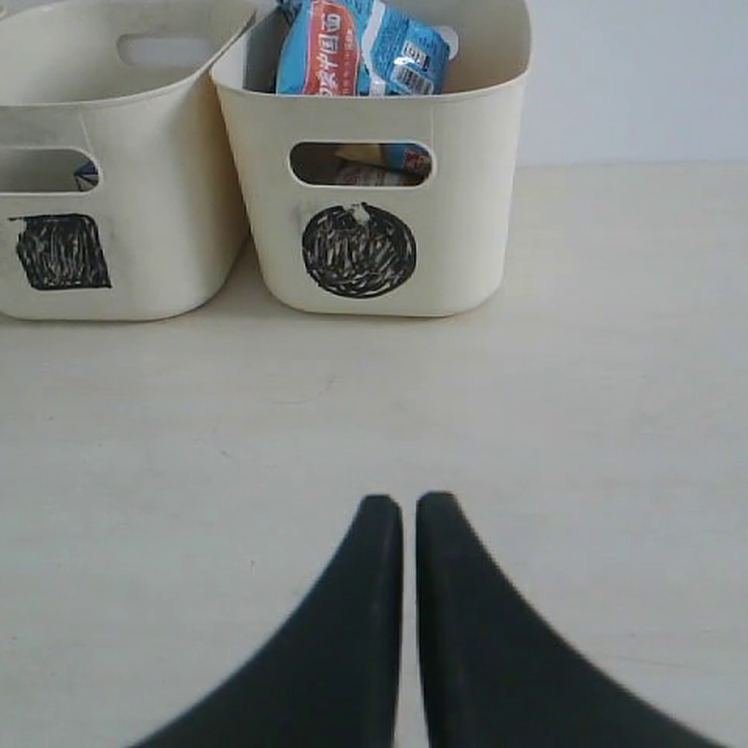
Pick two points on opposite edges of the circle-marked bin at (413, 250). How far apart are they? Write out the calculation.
Physical size ≈ 15.5 cm
Edges: (236, 158), (515, 158)
Size in pixels = 515 - 236 = 279 px
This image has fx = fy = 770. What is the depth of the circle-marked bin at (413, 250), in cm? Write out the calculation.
Depth = focal length * physical size / size in pixels = 770 * 15.5 / 279 = 42.8 cm
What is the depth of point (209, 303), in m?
0.502
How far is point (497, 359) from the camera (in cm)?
44.4
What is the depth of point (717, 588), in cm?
31.5
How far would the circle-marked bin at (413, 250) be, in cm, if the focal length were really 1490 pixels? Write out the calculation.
Depth = focal length * physical size / size in pixels = 1490 * 15.5 / 279 = 82.8 cm
